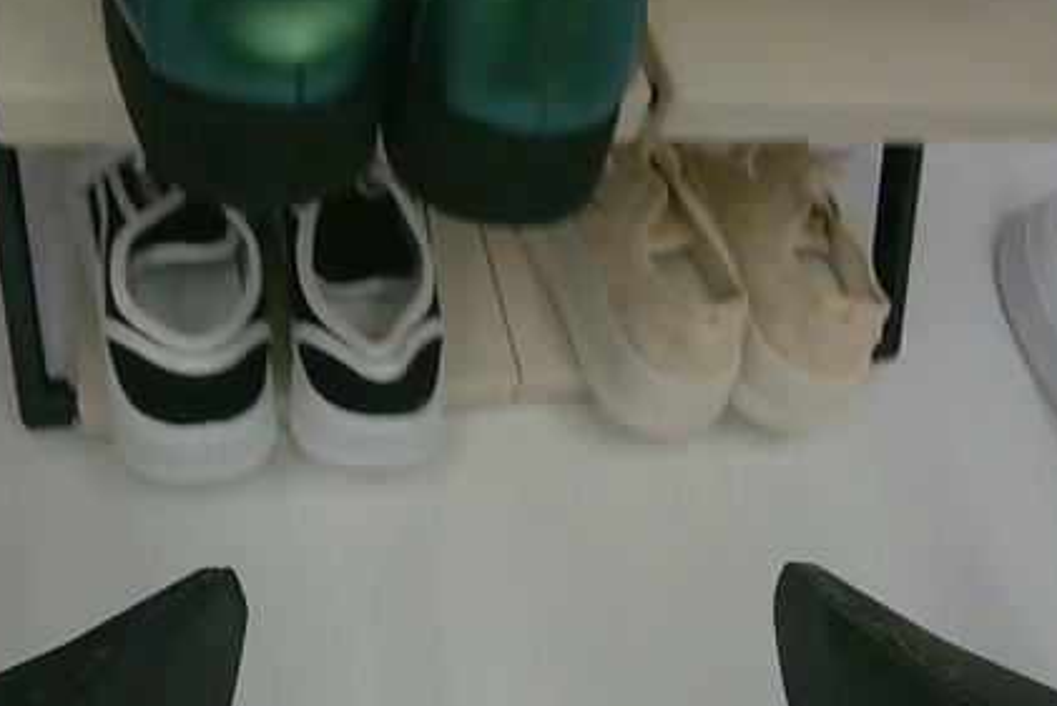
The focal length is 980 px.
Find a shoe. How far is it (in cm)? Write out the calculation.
Location: (518, 69)
Opposite edges: (410, 33), (640, 47)
Span in pixels = √((640 − 410)² + (47 − 33)²) = 230 px
Physical span ≈ 6.6 cm
Distance from the camera = focal length × physical span / span in pixels = 980 × 6.6 / 230 = 28.1 cm
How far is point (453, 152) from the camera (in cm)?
29.3
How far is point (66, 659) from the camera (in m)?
0.11
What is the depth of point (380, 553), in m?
0.51
